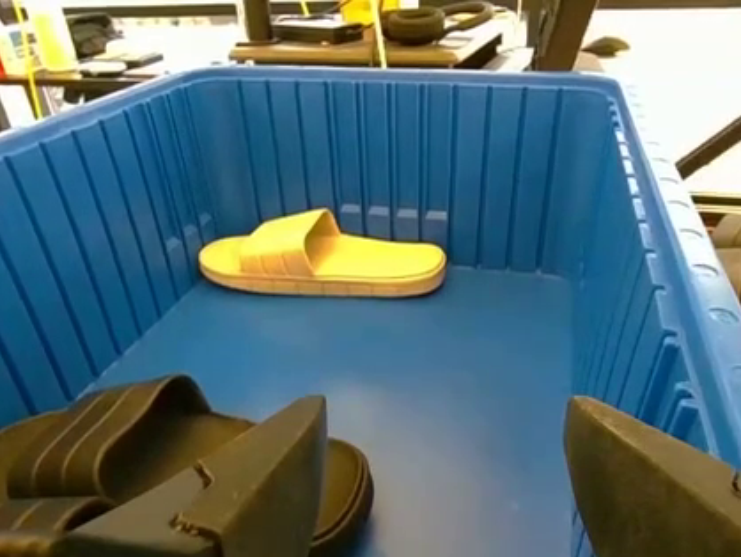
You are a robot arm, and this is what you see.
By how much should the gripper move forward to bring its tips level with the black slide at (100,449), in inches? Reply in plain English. Projected onto the approach axis, the distance from the fingertips to the black slide at (100,449) comes to 7.2 in.
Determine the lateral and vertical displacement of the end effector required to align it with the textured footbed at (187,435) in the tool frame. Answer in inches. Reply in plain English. The sideways and vertical offset from the gripper's axis to the textured footbed at (187,435) is 5.8 in to the left and 5.5 in down.
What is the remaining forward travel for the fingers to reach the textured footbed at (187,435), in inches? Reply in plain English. Measured along the approach axis, the fingertips are short of the textured footbed at (187,435) by 9.0 in.
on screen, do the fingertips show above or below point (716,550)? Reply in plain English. In the image, the fingertips are above point (716,550).
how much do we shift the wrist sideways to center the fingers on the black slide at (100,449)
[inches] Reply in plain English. Compared with the fingertips, the black slide at (100,449) sits off to the side by 7.0 in to the left.
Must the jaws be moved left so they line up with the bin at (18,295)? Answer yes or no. yes
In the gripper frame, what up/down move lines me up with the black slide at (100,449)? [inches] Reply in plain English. The TCP, moving up or down in the gripper frame to center on the black slide at (100,449), needs to go 4.8 in down.
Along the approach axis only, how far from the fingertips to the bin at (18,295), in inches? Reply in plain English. Looking down the gripper's axis, the fingertips are behind the bin at (18,295) by 10.8 in.
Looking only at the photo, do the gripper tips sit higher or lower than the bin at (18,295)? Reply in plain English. The gripper tips are lower in the photo.
